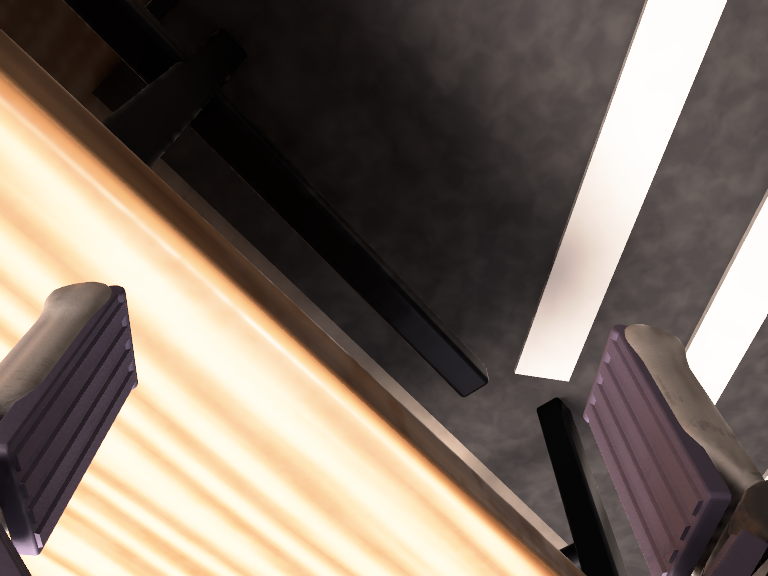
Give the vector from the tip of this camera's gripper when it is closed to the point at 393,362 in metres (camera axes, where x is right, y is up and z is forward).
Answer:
(0.024, -0.147, 1.257)

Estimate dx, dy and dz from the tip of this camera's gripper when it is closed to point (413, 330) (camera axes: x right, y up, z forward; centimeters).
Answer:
(5.1, -5.5, 90.7)

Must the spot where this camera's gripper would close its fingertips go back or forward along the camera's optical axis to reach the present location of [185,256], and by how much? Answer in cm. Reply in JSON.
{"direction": "forward", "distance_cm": 26.2}

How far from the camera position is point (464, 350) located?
1.086m

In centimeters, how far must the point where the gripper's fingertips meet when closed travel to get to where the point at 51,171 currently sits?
30.8

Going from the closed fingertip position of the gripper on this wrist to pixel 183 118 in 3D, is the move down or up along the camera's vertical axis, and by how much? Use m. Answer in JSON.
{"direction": "up", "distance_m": 0.207}

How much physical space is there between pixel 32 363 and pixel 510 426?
145.6cm

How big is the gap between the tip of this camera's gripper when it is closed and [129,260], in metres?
0.305

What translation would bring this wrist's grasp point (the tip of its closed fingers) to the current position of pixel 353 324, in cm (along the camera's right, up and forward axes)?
(-6.0, -6.2, 120.7)

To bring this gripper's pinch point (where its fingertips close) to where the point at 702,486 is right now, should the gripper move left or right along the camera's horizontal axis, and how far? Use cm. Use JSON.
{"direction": "right", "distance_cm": 5.0}

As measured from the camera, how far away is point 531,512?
5.449 ft

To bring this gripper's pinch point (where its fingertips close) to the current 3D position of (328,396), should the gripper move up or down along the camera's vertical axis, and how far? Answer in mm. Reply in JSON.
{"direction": "down", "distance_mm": 62}

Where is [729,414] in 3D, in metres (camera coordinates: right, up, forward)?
(0.777, -0.284, 1.461)

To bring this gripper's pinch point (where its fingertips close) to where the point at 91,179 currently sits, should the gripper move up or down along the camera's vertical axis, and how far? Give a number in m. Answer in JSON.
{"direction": "up", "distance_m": 0.075}

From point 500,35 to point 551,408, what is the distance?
788mm

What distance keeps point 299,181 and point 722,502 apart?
86.5cm

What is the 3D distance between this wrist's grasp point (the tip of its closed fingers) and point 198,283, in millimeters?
293

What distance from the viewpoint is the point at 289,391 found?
45.0 centimetres

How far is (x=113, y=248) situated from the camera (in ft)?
1.291

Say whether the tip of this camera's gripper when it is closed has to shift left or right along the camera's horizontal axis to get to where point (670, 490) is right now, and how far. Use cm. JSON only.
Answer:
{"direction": "right", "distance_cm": 4.9}
